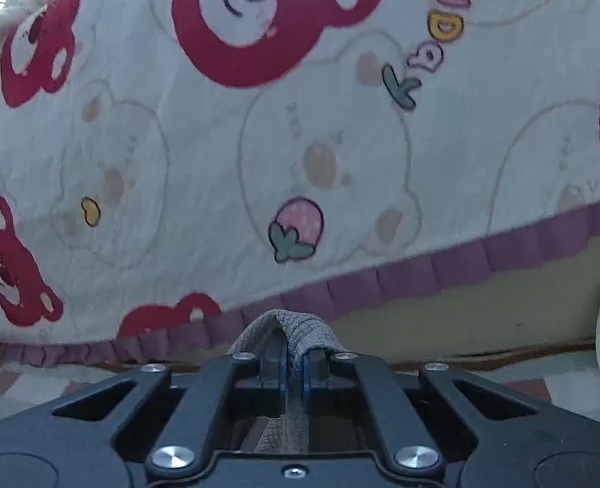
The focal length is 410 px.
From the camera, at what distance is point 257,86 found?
0.40 meters

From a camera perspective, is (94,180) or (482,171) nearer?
(482,171)

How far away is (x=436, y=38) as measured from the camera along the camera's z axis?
347 millimetres

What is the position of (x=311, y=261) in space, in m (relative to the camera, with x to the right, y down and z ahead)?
(0.013, 0.020, 0.458)

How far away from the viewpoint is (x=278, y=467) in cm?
5.5

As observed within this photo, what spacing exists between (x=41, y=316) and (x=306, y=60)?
1.952 feet

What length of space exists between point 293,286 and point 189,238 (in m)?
0.14

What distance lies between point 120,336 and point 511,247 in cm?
54.0

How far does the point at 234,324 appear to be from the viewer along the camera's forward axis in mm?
513

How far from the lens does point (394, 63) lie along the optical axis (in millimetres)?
367

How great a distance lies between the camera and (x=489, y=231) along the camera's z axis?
1.279 ft

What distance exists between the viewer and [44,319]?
60.8cm

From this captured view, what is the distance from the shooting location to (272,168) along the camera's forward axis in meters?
0.43

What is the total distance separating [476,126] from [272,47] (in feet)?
0.72

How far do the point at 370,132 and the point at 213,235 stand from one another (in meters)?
0.21

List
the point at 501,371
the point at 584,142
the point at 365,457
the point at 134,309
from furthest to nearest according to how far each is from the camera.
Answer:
the point at 134,309, the point at 501,371, the point at 584,142, the point at 365,457

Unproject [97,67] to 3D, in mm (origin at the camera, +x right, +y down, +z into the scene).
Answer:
(-253, -222, 437)

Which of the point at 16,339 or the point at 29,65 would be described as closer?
the point at 29,65

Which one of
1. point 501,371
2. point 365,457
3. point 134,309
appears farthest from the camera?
point 134,309

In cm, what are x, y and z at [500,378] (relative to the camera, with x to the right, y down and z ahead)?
(23.9, 15.9, 43.1)

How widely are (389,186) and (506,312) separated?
21.0 centimetres

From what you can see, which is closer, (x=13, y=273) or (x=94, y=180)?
(x=94, y=180)

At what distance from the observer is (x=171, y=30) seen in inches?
16.02
